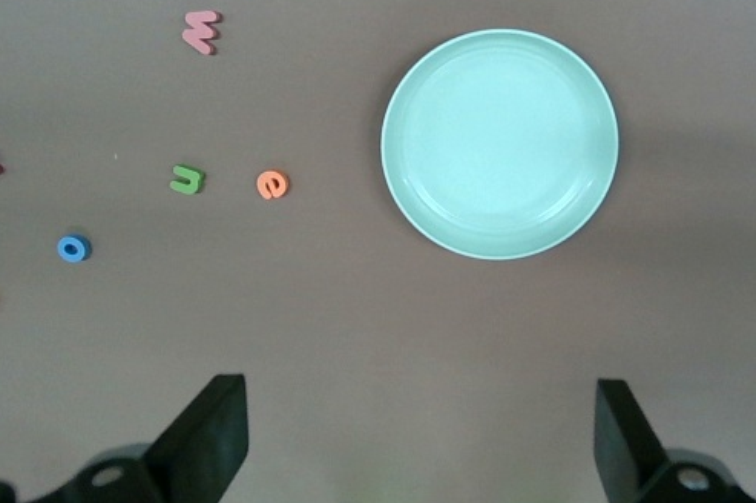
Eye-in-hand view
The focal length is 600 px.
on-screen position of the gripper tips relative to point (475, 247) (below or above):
below
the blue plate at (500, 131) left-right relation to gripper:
right
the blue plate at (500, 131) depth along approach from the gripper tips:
14 in
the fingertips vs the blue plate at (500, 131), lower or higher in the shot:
lower
